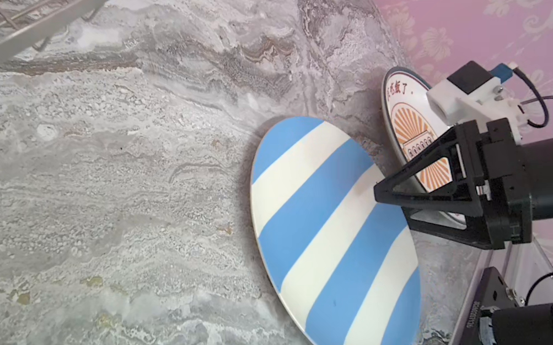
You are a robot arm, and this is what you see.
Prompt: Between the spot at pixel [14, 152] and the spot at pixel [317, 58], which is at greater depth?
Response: The spot at pixel [317, 58]

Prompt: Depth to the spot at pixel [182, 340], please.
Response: 0.200 m

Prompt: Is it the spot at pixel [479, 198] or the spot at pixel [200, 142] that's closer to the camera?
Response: The spot at pixel [200, 142]

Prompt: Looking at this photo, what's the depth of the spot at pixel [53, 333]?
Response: 0.155 m

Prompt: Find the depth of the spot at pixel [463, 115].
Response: 0.377 m

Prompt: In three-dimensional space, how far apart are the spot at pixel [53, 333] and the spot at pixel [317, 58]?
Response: 0.371 m

